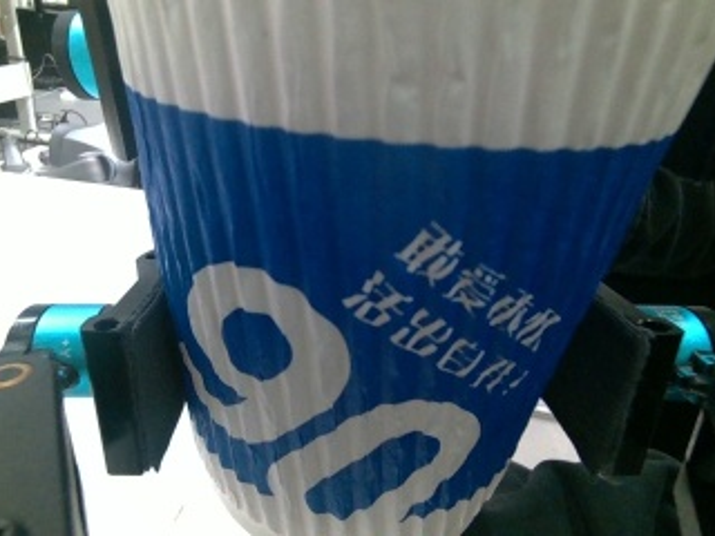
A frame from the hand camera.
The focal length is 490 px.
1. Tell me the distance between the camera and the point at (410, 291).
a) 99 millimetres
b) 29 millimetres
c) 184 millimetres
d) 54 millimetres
d) 54 millimetres
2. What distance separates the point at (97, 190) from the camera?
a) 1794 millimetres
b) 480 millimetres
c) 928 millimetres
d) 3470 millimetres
b) 480 millimetres
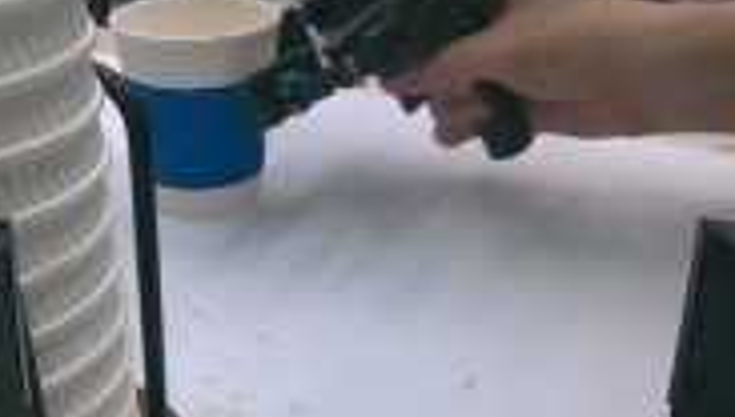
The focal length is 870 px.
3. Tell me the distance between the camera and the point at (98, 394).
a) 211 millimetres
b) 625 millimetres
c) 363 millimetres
a) 211 millimetres
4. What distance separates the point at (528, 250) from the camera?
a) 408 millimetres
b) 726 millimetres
a) 408 millimetres
